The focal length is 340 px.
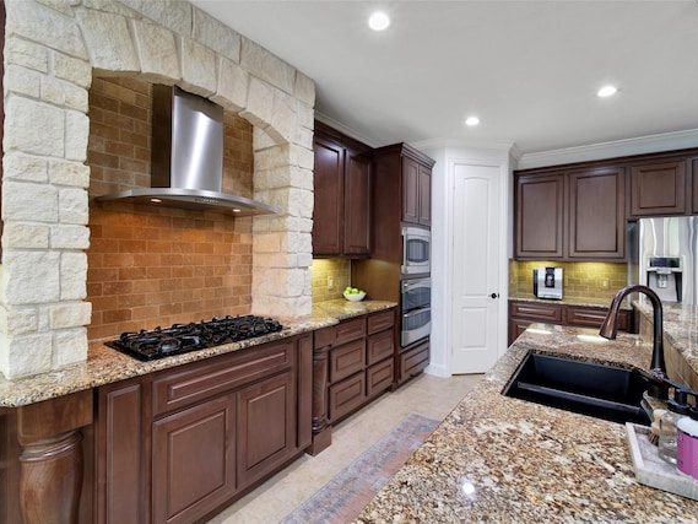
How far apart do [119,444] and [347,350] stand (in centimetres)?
167

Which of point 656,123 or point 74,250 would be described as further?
point 656,123

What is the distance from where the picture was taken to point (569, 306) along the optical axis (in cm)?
385

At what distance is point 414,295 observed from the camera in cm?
365

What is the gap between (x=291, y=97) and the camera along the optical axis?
8.06ft

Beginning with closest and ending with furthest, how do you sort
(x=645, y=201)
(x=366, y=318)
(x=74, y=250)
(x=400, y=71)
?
(x=74, y=250)
(x=400, y=71)
(x=366, y=318)
(x=645, y=201)

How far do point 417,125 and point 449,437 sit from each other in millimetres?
3288

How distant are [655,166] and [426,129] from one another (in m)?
2.45

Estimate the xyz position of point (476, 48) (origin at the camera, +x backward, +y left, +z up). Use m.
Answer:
(-2.25, -0.83, 1.39)

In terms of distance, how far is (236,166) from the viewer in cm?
262

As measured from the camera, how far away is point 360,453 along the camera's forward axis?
2.46m

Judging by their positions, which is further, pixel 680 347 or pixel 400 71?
pixel 400 71

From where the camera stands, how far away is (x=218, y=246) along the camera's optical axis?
2.49 meters

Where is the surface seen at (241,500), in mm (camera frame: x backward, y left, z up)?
(-1981, 620, -1368)

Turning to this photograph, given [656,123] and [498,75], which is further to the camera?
[656,123]

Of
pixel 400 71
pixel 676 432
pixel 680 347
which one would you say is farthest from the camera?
pixel 400 71

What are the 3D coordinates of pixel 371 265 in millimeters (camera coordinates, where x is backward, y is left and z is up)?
(-3627, -232, -40)

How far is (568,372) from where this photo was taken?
66.2 inches

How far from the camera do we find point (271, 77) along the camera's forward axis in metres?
2.31

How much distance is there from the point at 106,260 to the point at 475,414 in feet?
6.44

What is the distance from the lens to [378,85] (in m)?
2.74

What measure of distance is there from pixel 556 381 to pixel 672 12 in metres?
2.10

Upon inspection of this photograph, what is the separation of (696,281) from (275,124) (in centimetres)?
399
